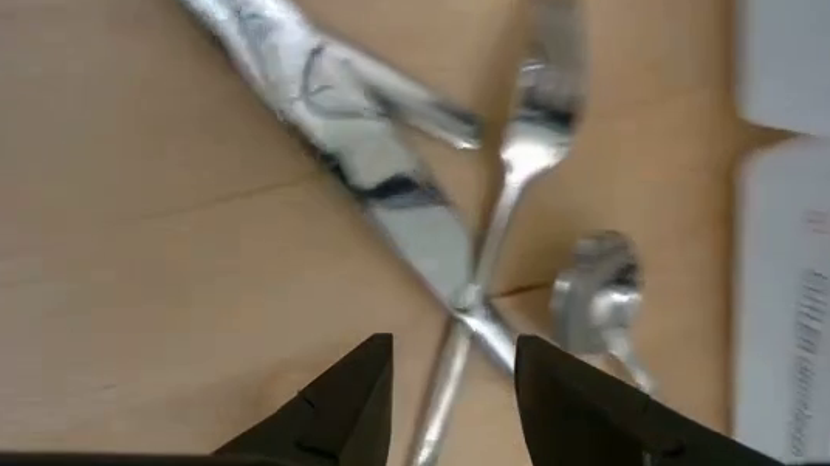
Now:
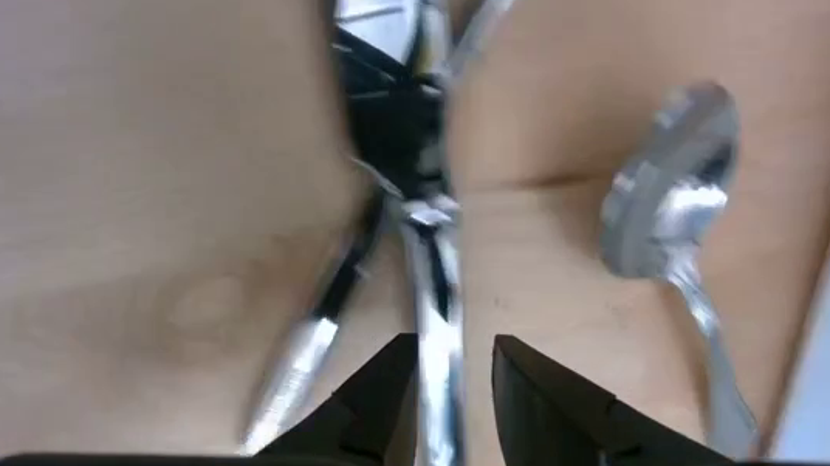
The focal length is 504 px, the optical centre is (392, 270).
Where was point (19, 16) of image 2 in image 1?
[204, 223]
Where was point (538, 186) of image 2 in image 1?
[507, 295]
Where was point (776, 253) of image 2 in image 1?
[692, 327]
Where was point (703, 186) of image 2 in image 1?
[621, 289]
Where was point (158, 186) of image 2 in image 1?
[269, 311]
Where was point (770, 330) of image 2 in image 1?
[703, 387]
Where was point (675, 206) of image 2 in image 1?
[603, 303]
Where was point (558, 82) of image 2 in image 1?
[514, 229]
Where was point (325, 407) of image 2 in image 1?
on the gripper
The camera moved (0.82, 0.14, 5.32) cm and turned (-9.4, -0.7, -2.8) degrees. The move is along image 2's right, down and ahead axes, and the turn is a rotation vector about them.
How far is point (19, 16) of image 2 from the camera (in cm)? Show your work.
In image 1: (204, 223)
Lens distortion: small
Corrected for the turn = (204, 223) rotated by (9.4, 0.7, 2.8) degrees = (210, 129)
Shift in x = 210 - 19 = 191 px
Pixels from centre = 210 - 392 = -182 px
Depth = (focal length * move right - pixels from centre * move ahead) / shift = (504 * 0.82 - (-182) * 5.32) / 191 = (413.28 - (-968.24)) / 191 = 1381.52 / 191 = 7.2 cm
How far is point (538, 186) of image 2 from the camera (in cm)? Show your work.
In image 1: (507, 295)
Lens distortion: small
Corrected for the turn = (507, 295) rotated by (9.4, 0.7, 2.8) degrees = (515, 218)
Shift in y = 218 - 186 = 32 px
Pixels from centre = 218 - 270 = -52 px
Depth = (focal length * move down - pixels from centre * move ahead) / shift = (504 * 0.14 - (-52) * 5.32) / 32 = (70.56 - (-276.64)) / 32 = 347.2 / 32 = 10.8 cm
